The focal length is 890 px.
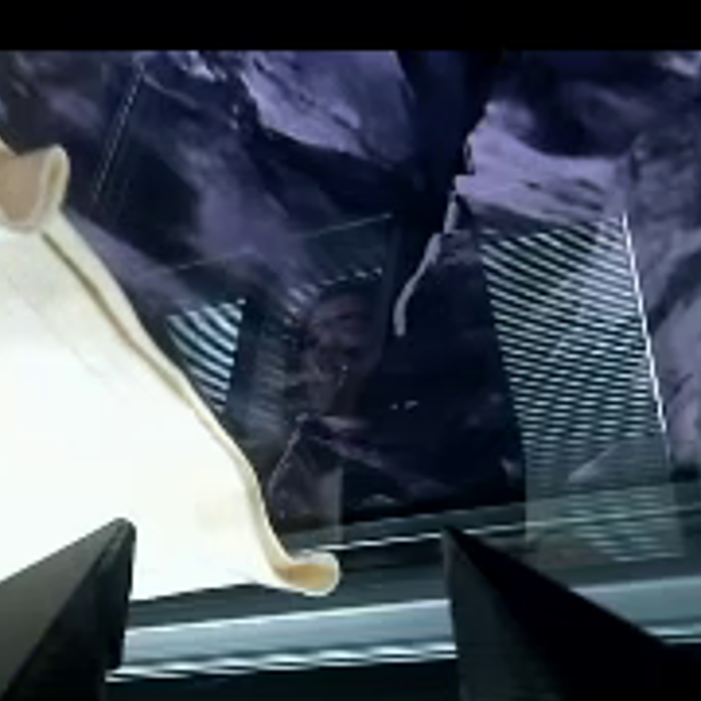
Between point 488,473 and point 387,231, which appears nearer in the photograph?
point 387,231

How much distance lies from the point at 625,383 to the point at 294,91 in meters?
0.11

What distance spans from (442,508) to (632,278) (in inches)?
3.86

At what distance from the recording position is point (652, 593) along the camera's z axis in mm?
284

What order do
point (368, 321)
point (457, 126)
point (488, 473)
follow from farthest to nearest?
point (488, 473) → point (368, 321) → point (457, 126)

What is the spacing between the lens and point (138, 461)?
0.712 feet

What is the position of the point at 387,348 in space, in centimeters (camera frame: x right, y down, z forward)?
(0.9, 0.0, 21.9)

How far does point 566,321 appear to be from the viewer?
0.21 m

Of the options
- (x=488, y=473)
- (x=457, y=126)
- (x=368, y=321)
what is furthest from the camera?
(x=488, y=473)

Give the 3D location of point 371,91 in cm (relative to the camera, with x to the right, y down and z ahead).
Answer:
(0.4, -4.7, 17.0)

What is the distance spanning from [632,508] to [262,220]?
0.14 m

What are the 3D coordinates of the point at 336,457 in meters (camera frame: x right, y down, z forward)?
(-0.004, 0.030, 0.252)

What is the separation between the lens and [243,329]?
0.22 m

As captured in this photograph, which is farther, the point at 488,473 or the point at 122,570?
the point at 488,473

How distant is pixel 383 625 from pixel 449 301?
0.485 ft

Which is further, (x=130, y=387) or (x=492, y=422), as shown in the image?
(x=492, y=422)

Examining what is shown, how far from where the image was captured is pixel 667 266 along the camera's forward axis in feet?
0.65

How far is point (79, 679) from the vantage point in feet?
0.41

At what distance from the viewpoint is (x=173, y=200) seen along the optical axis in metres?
0.19

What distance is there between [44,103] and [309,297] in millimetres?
71

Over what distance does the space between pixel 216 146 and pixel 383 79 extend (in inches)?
1.38

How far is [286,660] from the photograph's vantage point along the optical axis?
33.6 centimetres

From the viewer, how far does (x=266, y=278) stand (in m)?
0.20
